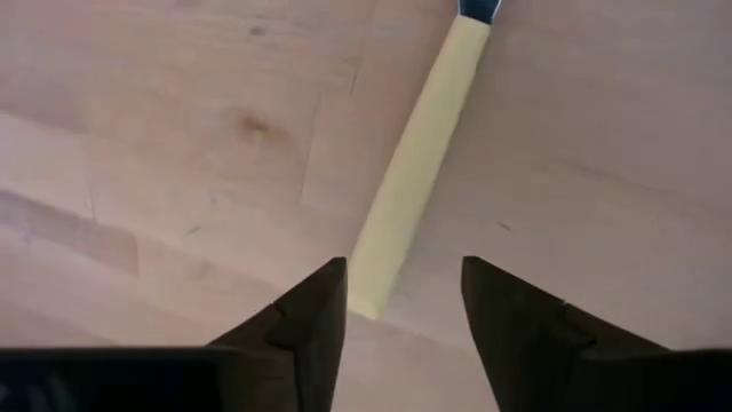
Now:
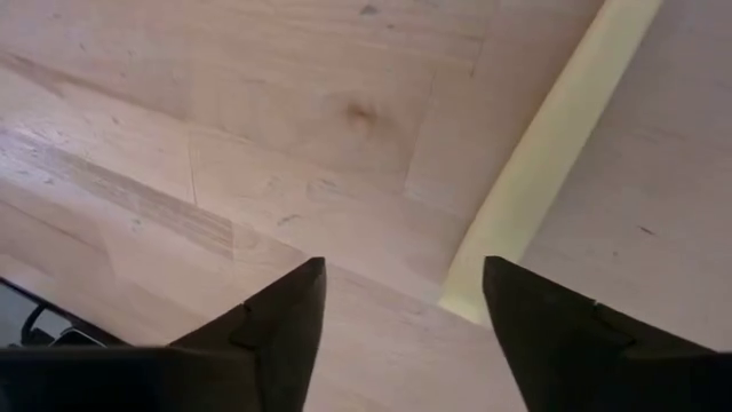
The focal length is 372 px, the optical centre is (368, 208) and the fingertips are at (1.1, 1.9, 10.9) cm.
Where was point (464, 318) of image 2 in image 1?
[359, 314]
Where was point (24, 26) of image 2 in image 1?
out of view
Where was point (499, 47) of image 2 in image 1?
[371, 67]
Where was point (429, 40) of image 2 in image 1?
[313, 60]
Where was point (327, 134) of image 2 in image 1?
[224, 146]
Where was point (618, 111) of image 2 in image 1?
[470, 125]
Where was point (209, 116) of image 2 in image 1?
[105, 130]
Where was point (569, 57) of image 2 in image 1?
[426, 78]
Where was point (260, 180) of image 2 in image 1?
[161, 193]
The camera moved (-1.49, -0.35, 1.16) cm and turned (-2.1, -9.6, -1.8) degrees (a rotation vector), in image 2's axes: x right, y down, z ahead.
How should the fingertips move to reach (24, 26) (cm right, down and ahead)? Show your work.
In image 1: out of view, so can't triangulate
Depth ≈ 17.0 cm
Right of the camera ≈ -15.9 cm
Down from the camera ≈ -8.4 cm
From the fingertips = (right, down, depth) − fingertips = (-15.9, -8.4, 17.0) − (1.1, 1.9, 10.9) = (-17.0, -10.3, 6.1) cm
Between the fingers? no
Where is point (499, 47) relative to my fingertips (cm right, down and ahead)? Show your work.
In image 1: (371, 67)
Lens distortion: small
Corrected for the turn = (371, 67) rotated by (2.1, 9.6, 1.8) degrees = (439, 50)
Disparity in x = 439 − 499 = -60 px
Pixels from centre = 439 − 368 = 71 px
Depth = (focal length × move right − pixels from centre × move ahead) / disparity = (372 × (-1.49) − 71 × 1.16) / (-60) = (-554.28 − 82.36) / (-60) = -636.64 / (-60) = 10.6 cm
Right of the camera = (x − centre x) × depth / focal length = (499 − 368) × 10.6 / 372 = 3.7 cm
Down from the camera = (y − centre y) × depth / focal length = (47 − 208) × 10.6 / 372 = -4.6 cm
From the fingertips = (right, down, depth) − fingertips = (3.7, -4.6, 10.6) − (1.1, 1.9, 10.9) = (2.6, -6.5, -0.3) cm
Between the fingers? no
